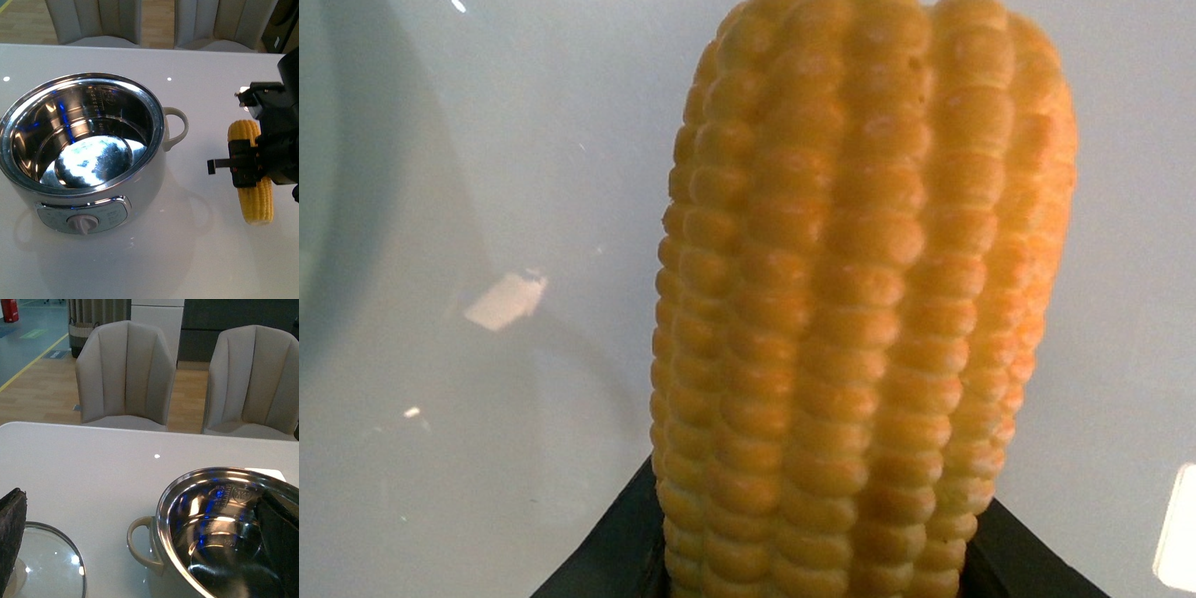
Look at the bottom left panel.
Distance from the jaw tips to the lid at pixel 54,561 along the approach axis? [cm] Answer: 22.2
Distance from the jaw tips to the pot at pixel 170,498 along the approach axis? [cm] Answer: 22.1
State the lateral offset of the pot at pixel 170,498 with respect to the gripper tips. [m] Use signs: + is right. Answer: 0.071
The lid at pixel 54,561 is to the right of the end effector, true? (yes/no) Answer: No.
